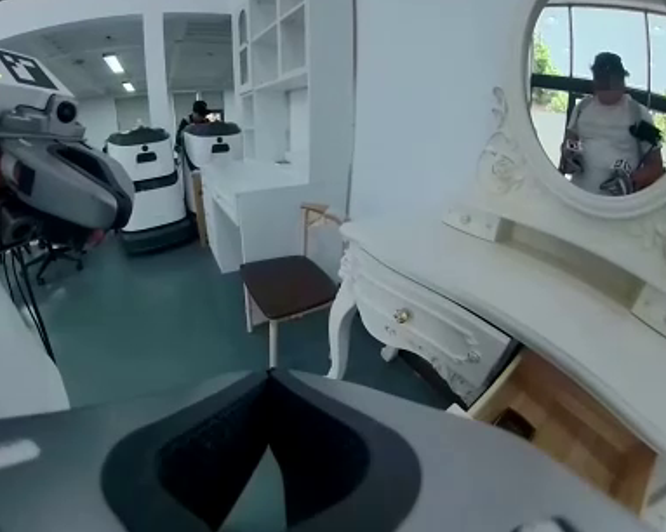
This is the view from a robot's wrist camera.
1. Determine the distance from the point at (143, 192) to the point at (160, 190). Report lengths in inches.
roughly 5.7in
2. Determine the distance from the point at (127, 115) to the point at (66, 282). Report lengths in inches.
roughly 126.4in
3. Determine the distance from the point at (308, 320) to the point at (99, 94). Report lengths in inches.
roughly 185.1in
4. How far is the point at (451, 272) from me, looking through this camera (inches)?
roughly 21.9in
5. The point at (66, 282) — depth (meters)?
roughly 1.380m
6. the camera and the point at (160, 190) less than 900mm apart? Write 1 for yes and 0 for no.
0
